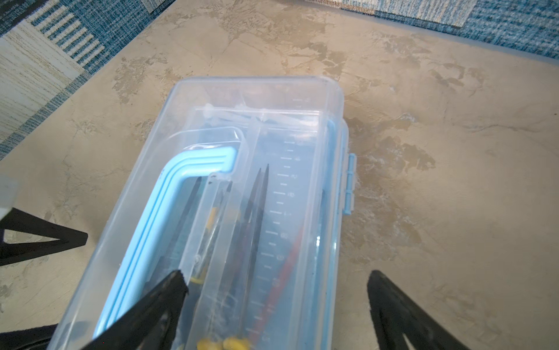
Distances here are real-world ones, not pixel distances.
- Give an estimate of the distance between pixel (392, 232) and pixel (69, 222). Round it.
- 44 cm
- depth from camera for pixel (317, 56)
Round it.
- 32 cm
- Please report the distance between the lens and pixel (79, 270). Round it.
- 26 cm
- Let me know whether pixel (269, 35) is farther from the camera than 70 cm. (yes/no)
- no
